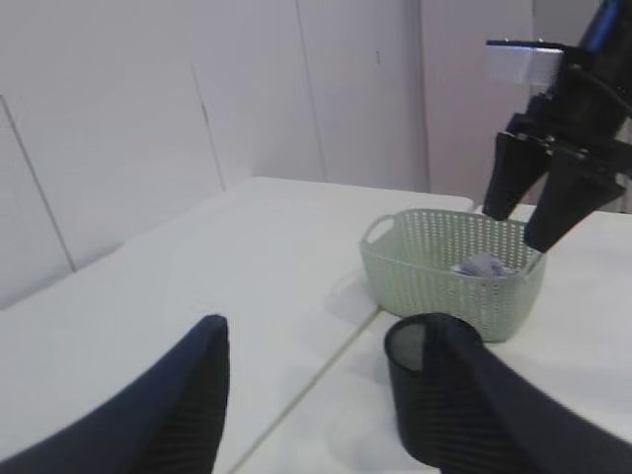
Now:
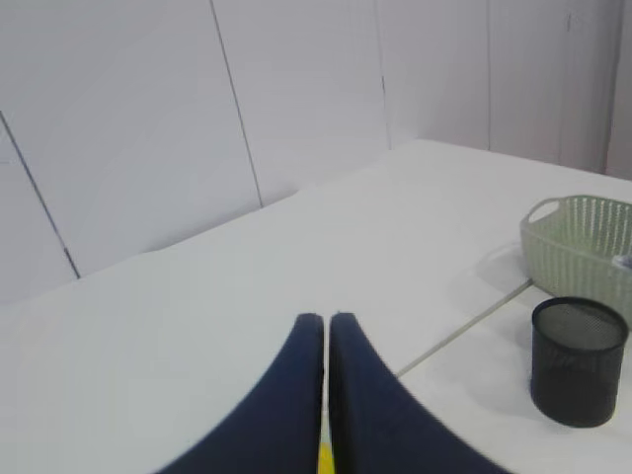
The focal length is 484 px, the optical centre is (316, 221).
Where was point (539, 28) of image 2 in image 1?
[351, 65]
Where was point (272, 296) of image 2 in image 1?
[83, 384]
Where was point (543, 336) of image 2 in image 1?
[400, 366]
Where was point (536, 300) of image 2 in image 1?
[386, 326]
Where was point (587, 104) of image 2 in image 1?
[403, 134]
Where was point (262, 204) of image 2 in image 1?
[74, 268]
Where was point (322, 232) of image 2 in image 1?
[150, 291]
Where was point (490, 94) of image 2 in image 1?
[317, 128]
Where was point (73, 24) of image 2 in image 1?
out of view
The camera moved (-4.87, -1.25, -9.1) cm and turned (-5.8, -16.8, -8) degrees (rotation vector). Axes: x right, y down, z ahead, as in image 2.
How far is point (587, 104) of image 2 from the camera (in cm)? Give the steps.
Match in image 1: (403, 134)
Lens distortion: small
With the camera's turn undone = (403, 134) rotated by (5.8, 16.8, 8) degrees = (584, 95)
Parallax in y = 95 - 104 = -9 px, too small to triangulate
Depth by eye ≈ 181.6 cm
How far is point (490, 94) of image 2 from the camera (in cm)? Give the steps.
Match in image 1: (317, 128)
Lens distortion: small
With the camera's turn undone = (317, 128) rotated by (5.8, 16.8, 8) degrees = (483, 81)
Parallax in y = 81 - 94 = -13 px
Pixels from centre = 81 - 221 = -140 px
Depth = (focal length × move down - pixels from centre × move ahead) / parallax = (484 × (-1.25) - (-140) × (-9.1)) / (-13) = (-605 - 1274) / (-13) = -1879 / (-13) = 144.5 cm
